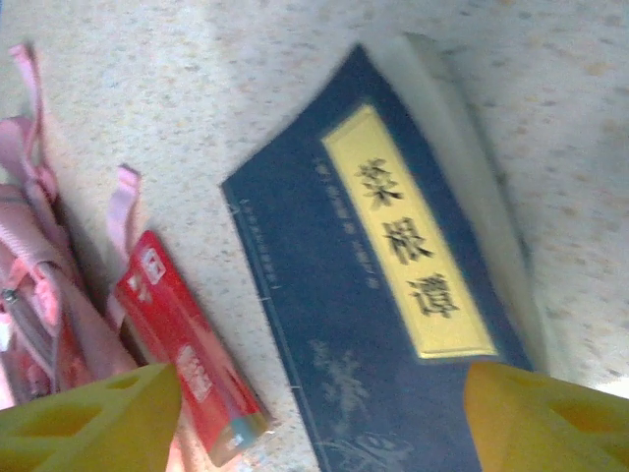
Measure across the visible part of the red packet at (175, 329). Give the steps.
Physical size: about 16.2 cm
Edges: (131, 254), (245, 449)
Size in the image = sqrt((245 - 131)^2 + (449 - 254)^2) = 226 px
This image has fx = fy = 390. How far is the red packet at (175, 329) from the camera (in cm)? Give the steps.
Distance = focal length * physical size / size in the image = 390 * 16.2 / 226 = 28.0 cm
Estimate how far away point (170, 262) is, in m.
0.27
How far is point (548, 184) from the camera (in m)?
0.12
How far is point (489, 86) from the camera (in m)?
0.13
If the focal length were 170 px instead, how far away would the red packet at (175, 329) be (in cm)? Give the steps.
Distance = focal length * physical size / size in the image = 170 * 16.2 / 226 = 12.2 cm
